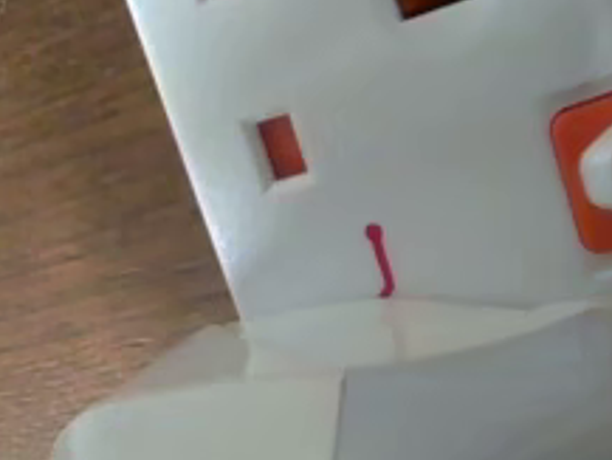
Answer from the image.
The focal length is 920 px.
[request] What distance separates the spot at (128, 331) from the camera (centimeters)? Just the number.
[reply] 15.2
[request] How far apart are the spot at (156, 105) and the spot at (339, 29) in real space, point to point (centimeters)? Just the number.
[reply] 4.8
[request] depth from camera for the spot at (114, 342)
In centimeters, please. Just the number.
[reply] 15.4
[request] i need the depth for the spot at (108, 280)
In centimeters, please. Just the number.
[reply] 15.1
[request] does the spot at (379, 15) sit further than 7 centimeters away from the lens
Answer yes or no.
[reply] Yes.
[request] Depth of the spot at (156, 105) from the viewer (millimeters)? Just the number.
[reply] 139
